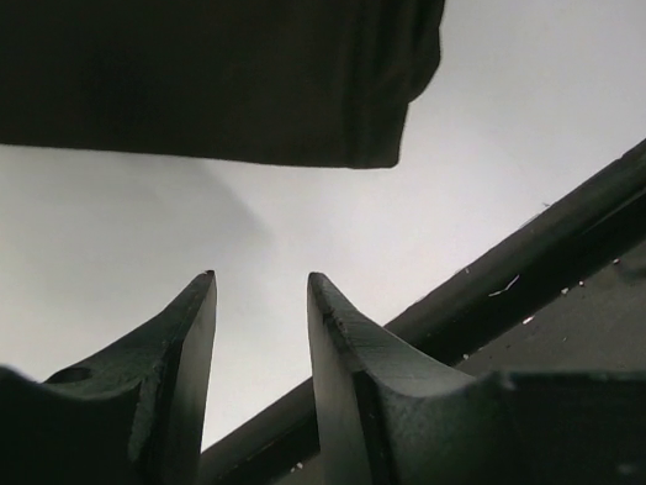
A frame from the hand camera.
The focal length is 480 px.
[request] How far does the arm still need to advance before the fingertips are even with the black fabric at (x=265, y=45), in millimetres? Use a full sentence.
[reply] The forward offset of the black fabric at (x=265, y=45) from the gripper's fingertips along the approach axis is 60 mm.
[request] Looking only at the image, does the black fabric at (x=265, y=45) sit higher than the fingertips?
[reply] Yes.
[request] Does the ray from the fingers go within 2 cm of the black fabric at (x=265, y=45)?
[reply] No
